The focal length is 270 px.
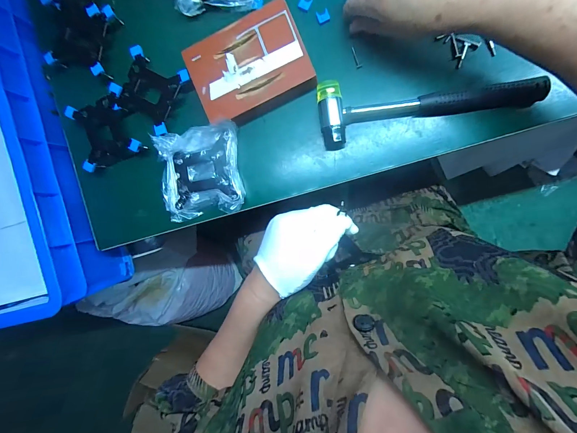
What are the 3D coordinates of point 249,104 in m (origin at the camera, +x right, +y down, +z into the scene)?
(-0.047, -0.134, 0.329)

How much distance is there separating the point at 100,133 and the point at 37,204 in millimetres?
122

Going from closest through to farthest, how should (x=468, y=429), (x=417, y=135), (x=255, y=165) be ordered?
(x=468, y=429), (x=417, y=135), (x=255, y=165)

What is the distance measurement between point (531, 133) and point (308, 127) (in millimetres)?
661

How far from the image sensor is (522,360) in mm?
159

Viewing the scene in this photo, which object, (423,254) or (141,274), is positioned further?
(141,274)

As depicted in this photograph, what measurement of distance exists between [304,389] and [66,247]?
14.76 inches

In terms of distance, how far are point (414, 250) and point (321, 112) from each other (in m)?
0.19

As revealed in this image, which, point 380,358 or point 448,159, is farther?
point 448,159

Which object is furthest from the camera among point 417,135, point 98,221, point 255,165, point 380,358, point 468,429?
point 98,221

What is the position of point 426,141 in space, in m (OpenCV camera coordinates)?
(0.166, -0.090, 0.330)

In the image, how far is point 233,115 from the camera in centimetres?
33.3

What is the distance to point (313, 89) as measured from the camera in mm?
330

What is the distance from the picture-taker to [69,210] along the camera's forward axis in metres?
0.40

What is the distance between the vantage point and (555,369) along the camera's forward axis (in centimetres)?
15.1

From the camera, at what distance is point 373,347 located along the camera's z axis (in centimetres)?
19.8

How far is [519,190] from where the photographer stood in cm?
99.7

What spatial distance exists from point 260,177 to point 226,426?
0.27 metres

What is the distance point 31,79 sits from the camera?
0.40m

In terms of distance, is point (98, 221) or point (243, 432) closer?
point (243, 432)

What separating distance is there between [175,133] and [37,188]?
7.81 inches

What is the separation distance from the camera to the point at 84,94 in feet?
1.23

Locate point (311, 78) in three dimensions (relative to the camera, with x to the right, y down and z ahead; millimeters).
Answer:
(26, -162, 321)
